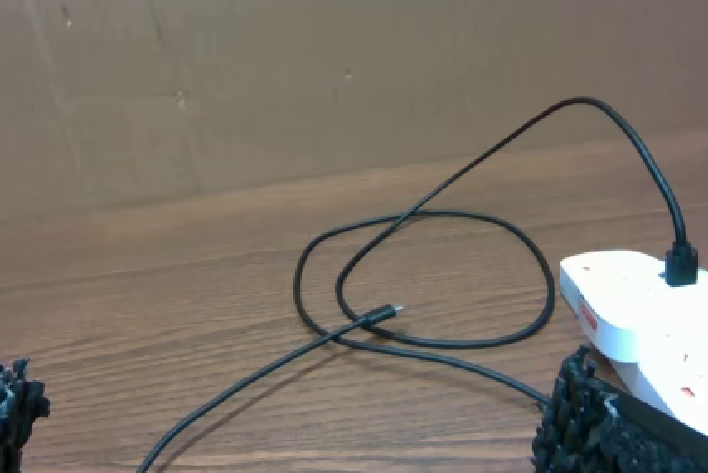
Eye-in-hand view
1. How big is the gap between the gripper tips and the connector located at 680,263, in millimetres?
About 266 millimetres straight-line.
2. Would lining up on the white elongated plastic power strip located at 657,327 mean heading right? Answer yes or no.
yes
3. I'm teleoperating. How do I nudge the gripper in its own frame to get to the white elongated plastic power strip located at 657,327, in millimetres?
It's 181 millimetres to the right, 98 millimetres down and 143 millimetres forward in the gripper's frame.
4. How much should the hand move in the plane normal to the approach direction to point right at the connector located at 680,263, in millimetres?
The in-plane displacement from the gripper axis to the connector located at 680,263 amounts to 197 millimetres to the right and 73 millimetres down.
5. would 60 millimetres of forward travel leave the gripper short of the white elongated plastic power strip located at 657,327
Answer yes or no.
yes
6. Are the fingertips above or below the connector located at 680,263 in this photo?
The fingertips appear below the connector located at 680,263 in the photo.
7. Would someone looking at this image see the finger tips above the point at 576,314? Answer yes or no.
No.
